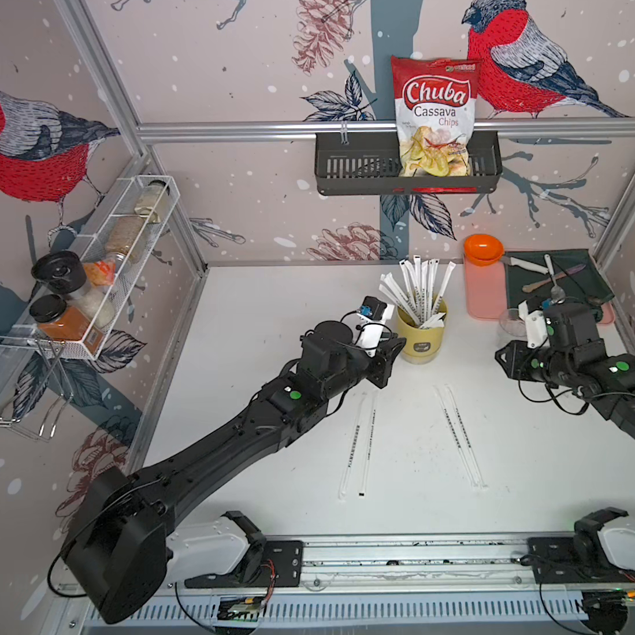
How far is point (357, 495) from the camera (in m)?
0.826
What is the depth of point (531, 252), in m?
1.235
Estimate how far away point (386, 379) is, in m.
0.695
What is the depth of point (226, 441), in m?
0.500
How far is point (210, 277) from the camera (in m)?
1.223
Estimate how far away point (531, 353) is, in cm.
69.9
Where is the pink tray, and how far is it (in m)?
(486, 287), 1.164 m
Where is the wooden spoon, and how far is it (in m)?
(527, 289), 1.152 m
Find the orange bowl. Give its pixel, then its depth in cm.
(479, 249), 121.4 cm
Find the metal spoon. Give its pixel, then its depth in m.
(558, 295), 1.146 m
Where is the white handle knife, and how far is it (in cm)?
(513, 260), 121.7 cm
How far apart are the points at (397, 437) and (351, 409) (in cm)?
11.9
